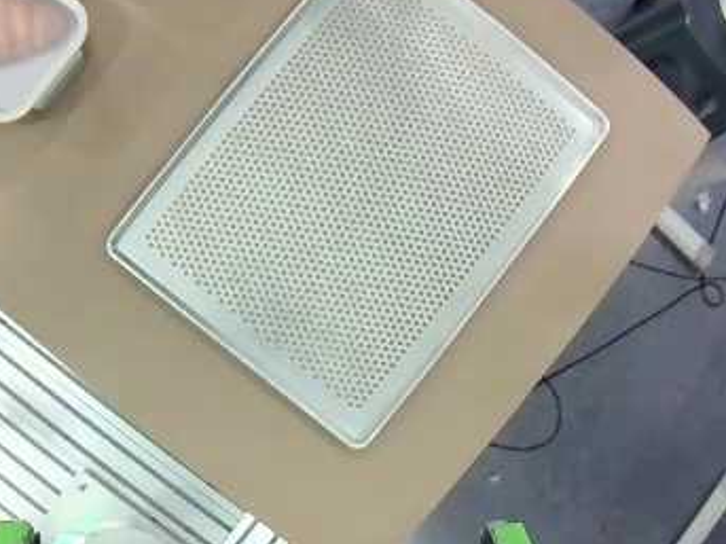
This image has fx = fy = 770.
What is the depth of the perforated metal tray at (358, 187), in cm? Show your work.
Actual span ≈ 30.6 cm
Edges: (234, 83), (489, 289)
Span in pixels = √((489 - 234)² + (289 - 83)²) = 328 px
Distance from the camera = focal length · actual span / span in pixels = 770 · 30.6 / 328 = 71.8 cm
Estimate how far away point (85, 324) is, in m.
0.707
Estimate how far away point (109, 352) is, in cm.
70.8
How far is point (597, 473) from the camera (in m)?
1.604
